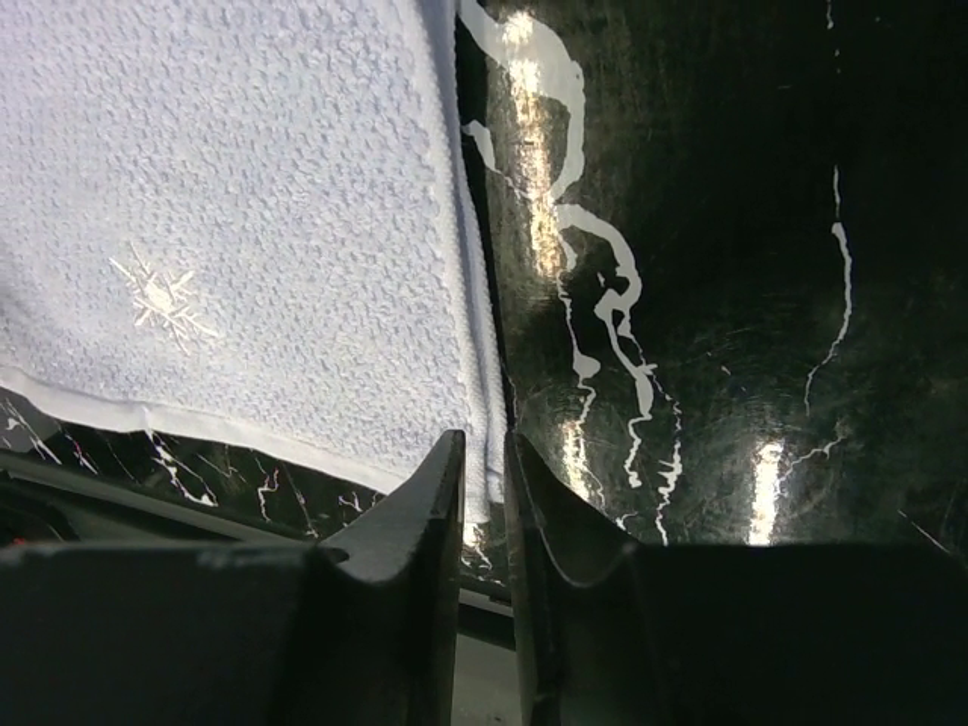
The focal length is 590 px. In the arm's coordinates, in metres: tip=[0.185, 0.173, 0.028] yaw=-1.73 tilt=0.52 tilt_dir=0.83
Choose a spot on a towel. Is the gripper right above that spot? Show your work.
Towel: at (244, 260)
Going straight down, the gripper lands at: (515, 401)
Gap right in the picture ~ -0.083 m
Gap up in the picture ~ 0.030 m
Picture right, in the arm's axes = (cos(yaw), sin(yaw)) = (cos(-1.73), sin(-1.73)) = (-0.159, -0.987)
Picture up, in the arm's axes = (-sin(yaw), cos(yaw)) = (0.987, -0.159)
Move = gap right * picture right + gap up * picture up = -0.083 * (-0.159, -0.987) + 0.030 * (0.987, -0.159) = (0.043, 0.077) m
Goal = tip + move = (0.185, 0.173) + (0.043, 0.077) = (0.228, 0.250) m
Distance to move = sqrt(0.043**2 + 0.077**2) = 0.088 m
Lined up (within 0.02 m)? 0.088 >= 0.02, so no
